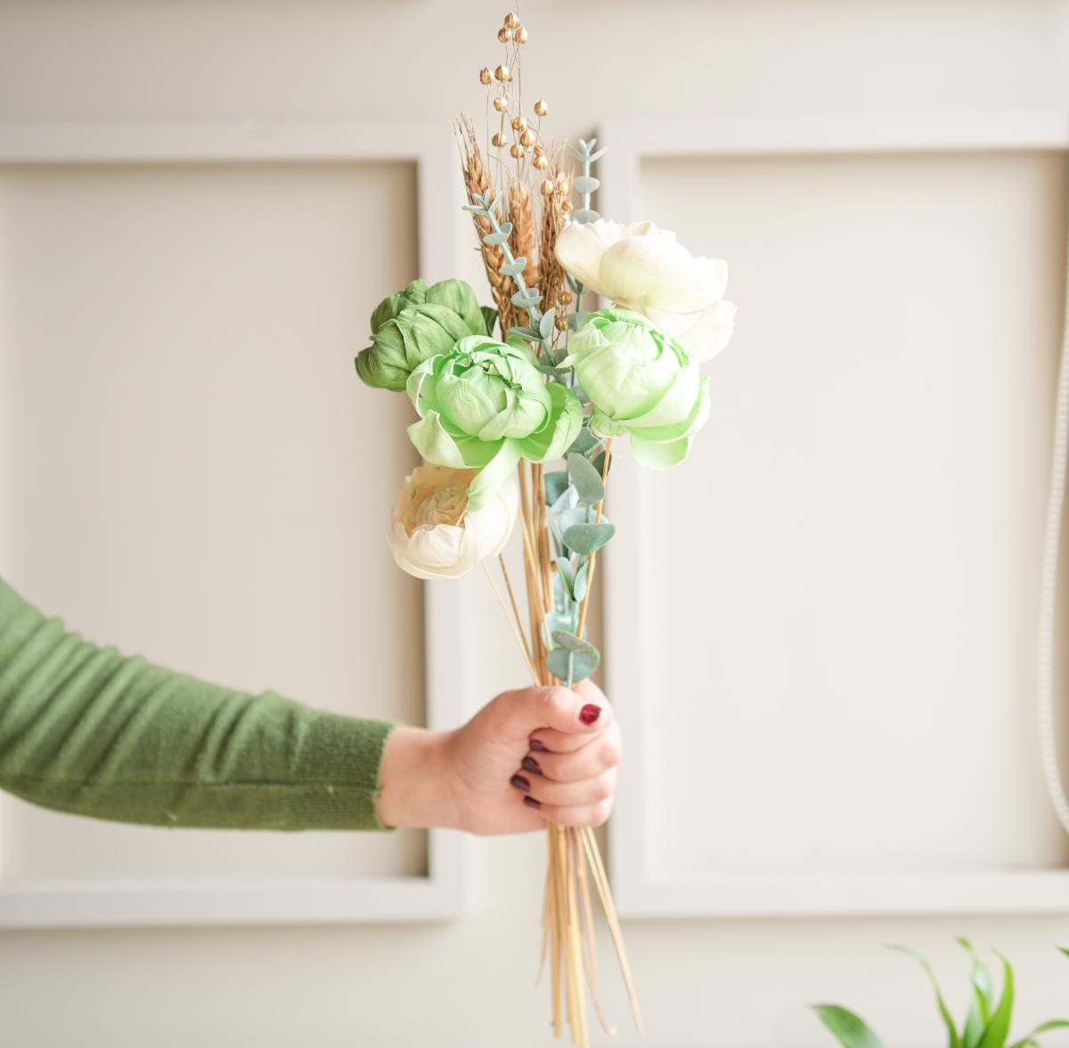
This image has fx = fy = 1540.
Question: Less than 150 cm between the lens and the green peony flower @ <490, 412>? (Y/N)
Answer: Y.

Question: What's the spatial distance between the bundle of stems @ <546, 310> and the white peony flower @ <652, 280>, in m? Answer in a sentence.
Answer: The bundle of stems @ <546, 310> and the white peony flower @ <652, 280> are 0.071 m apart.

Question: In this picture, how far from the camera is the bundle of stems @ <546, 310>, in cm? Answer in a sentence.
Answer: In camera coordinates, the bundle of stems @ <546, 310> has a depth of 84.7 cm.

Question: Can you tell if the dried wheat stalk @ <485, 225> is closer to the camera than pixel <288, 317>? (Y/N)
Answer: Y.

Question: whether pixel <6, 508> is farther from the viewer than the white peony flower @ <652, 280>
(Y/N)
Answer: Y.

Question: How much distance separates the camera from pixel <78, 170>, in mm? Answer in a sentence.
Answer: In camera coordinates, pixel <78, 170> has a depth of 1245 mm.

